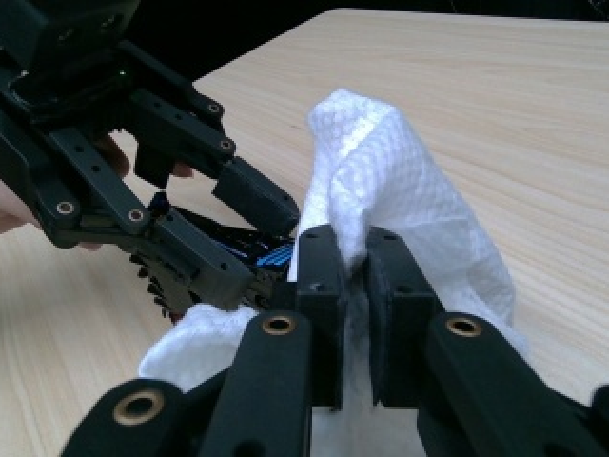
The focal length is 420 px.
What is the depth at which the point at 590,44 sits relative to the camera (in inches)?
13.43

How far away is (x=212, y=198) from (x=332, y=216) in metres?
0.228

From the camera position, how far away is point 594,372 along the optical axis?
0.525 ft

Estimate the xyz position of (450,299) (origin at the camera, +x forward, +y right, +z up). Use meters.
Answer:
(0.119, 0.042, -0.021)

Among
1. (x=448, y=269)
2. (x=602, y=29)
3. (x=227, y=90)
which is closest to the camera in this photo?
(x=448, y=269)

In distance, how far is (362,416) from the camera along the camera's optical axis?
0.090 m

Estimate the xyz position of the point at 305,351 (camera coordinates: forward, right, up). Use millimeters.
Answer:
(62, 0, -18)

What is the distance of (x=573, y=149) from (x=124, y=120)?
0.257 metres

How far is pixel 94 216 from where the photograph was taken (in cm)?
14.9

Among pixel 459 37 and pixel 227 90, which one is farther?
pixel 227 90

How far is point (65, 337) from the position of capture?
0.814 feet

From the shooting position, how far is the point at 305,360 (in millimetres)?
60

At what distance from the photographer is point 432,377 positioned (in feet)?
0.221

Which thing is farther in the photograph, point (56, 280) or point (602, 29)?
point (602, 29)

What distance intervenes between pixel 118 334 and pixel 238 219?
0.105 metres

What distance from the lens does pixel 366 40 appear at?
479 millimetres

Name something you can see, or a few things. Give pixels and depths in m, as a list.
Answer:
- toy (271, 256): 0.180 m
- wipe (398, 179): 0.120 m
